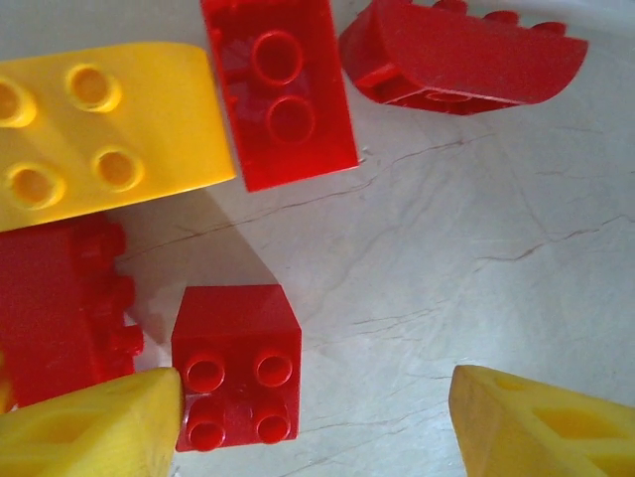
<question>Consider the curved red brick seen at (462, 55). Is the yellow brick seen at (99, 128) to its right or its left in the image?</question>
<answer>Left.</answer>
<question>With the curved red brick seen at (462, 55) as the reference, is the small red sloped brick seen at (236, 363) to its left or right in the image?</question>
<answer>Left.</answer>
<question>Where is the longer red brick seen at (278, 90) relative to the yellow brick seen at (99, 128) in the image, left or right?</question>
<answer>Right.</answer>
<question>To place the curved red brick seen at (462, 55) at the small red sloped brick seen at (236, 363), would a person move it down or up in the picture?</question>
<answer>Down.</answer>
